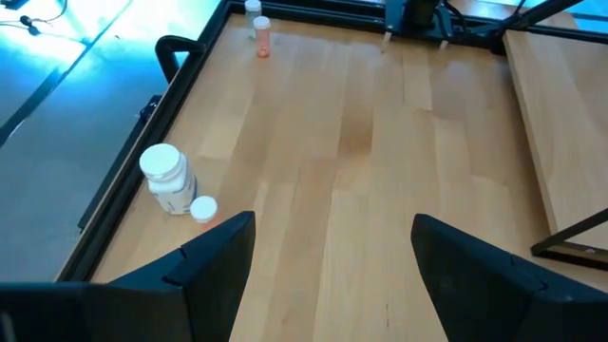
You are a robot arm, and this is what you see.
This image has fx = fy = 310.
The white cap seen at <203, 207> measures 2.6 cm across.
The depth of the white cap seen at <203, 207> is 30.9 cm.
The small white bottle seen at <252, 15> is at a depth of 52.0 cm.
